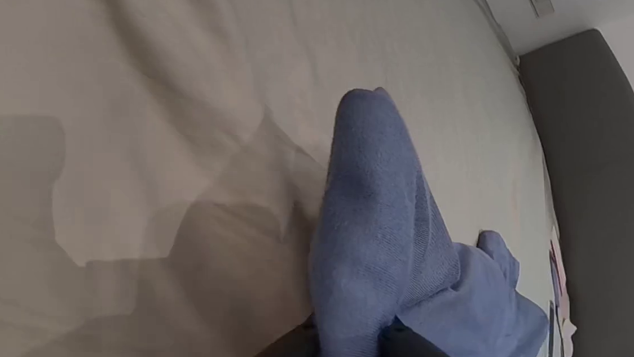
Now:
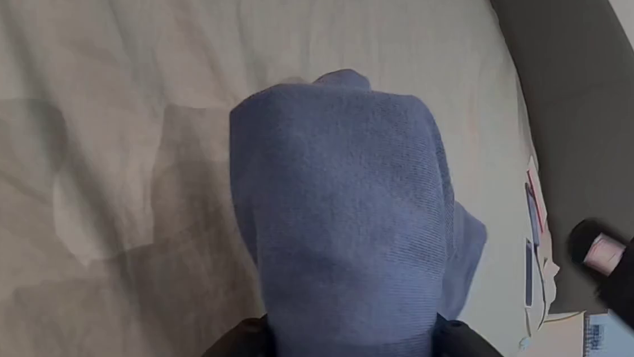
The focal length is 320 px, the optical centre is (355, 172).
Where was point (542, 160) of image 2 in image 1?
[563, 231]
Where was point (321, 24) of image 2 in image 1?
[438, 147]
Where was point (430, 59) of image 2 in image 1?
[489, 158]
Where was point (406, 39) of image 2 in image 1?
[476, 145]
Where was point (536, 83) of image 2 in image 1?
[559, 157]
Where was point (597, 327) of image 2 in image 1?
out of view
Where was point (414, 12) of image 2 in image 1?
[478, 119]
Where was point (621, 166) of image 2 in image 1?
out of view
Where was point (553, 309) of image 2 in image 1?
out of view
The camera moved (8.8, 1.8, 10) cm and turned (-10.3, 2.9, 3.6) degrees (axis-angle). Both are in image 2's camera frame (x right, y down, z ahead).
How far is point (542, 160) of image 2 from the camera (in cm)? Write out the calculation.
Match in image 1: (563, 231)
Lens distortion: too large to triangulate
Estimated depth ~ 101.7 cm
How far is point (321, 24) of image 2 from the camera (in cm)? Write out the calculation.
Match in image 1: (438, 147)
Lens distortion: too large to triangulate
Estimated depth ~ 20.8 cm
